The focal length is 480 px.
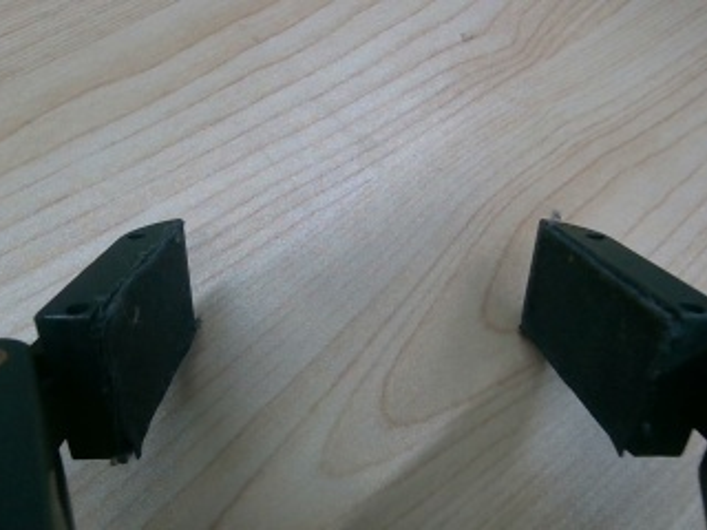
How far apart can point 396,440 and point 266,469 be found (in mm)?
29

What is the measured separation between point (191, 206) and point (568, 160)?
103 millimetres

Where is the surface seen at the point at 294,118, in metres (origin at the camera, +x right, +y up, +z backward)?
(-0.017, 0.042, -0.137)

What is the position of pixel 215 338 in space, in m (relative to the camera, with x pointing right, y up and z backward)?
(-0.033, -0.017, -0.111)

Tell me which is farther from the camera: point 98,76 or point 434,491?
point 98,76

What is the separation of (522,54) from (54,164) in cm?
14.1

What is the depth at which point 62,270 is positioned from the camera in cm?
11.5

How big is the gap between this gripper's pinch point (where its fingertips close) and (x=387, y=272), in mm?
9

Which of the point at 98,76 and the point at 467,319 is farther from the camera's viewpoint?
the point at 98,76

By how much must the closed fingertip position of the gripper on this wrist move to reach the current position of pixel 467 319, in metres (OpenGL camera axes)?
(0.023, -0.011, -0.004)

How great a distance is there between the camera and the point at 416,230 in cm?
12.5

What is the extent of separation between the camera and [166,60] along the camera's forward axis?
0.472 ft

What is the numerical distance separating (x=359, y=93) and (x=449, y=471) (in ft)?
0.340

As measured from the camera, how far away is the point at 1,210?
12.0cm

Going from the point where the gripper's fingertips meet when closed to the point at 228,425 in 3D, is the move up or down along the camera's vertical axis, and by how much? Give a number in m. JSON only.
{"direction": "down", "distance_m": 0.033}

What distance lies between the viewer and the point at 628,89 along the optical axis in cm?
14.3

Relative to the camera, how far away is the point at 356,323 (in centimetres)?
11.4

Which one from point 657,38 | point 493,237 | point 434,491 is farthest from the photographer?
point 657,38

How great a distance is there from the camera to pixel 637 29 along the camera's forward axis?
6.02 inches

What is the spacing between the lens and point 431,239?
0.406 feet

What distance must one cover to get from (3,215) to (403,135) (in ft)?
0.359

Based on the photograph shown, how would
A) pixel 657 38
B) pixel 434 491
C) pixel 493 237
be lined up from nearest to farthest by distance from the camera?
pixel 434 491, pixel 493 237, pixel 657 38

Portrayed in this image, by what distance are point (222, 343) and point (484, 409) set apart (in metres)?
0.061

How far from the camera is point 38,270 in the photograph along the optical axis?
11.5 centimetres

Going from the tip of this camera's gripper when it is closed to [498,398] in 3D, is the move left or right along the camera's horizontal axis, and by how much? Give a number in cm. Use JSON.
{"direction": "right", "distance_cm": 2.9}

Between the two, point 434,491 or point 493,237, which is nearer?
point 434,491

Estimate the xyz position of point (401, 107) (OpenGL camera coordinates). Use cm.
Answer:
(1.4, 4.6, -14.0)
